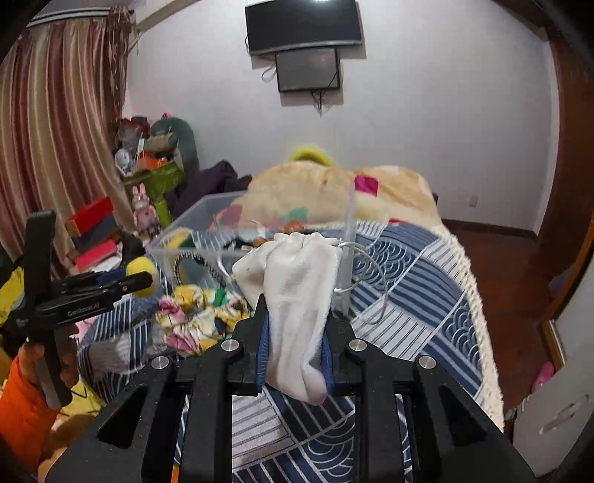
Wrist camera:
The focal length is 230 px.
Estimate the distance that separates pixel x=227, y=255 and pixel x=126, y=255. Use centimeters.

68.8cm.

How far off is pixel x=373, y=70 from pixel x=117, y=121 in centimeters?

211.2cm.

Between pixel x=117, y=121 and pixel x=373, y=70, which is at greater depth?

Pixel x=117, y=121.

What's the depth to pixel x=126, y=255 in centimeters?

66.9cm.

